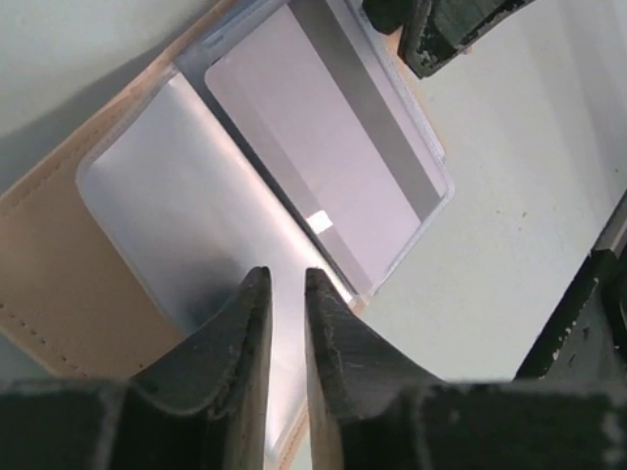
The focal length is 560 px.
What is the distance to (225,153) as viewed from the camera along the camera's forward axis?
145 mm

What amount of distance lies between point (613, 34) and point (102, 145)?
1.238ft

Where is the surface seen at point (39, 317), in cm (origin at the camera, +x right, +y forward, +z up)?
(-6.2, 12.4, -1.9)

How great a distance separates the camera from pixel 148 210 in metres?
0.132

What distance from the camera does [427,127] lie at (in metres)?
0.226

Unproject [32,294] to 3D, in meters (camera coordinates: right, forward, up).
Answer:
(-0.063, 0.123, -0.013)

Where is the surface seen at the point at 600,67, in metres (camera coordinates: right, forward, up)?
(0.184, 0.362, 0.108)

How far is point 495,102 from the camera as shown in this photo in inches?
10.59

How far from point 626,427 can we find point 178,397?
0.166ft

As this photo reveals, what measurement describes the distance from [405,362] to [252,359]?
0.023 m

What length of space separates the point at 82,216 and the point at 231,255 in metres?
0.038

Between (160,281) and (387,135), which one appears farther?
(387,135)

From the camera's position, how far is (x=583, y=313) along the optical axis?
311mm

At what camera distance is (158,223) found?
0.134 meters

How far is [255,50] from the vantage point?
0.524 feet

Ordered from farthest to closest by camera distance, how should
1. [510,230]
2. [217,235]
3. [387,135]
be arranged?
1. [510,230]
2. [387,135]
3. [217,235]

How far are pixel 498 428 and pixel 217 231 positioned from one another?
118 millimetres

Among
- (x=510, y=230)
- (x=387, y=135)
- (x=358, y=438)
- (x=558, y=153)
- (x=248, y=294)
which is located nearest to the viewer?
(x=358, y=438)

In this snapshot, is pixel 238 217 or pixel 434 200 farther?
pixel 434 200

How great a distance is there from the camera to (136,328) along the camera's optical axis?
0.138 meters

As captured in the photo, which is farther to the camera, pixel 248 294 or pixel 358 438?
pixel 248 294

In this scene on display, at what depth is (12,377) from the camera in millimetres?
121

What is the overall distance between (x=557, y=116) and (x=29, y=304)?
287 millimetres
